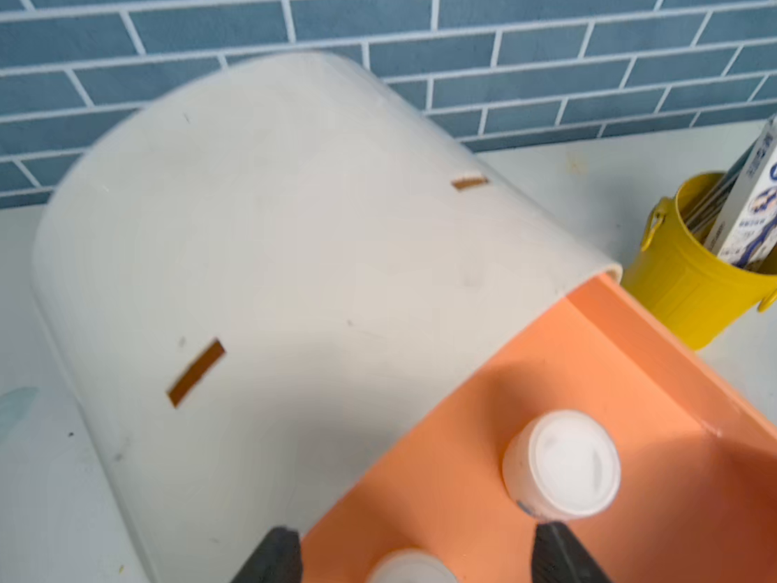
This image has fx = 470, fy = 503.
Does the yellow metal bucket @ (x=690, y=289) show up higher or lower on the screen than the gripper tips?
higher
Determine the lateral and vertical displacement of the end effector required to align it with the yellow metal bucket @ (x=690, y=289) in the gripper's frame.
right: 20.9 cm; down: 8.8 cm
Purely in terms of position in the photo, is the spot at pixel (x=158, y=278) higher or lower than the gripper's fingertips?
higher
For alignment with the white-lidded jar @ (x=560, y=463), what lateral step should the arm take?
right: 4.9 cm
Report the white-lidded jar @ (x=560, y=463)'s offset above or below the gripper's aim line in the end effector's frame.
down: 4.2 cm
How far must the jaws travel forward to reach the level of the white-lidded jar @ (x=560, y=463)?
approx. 5.3 cm
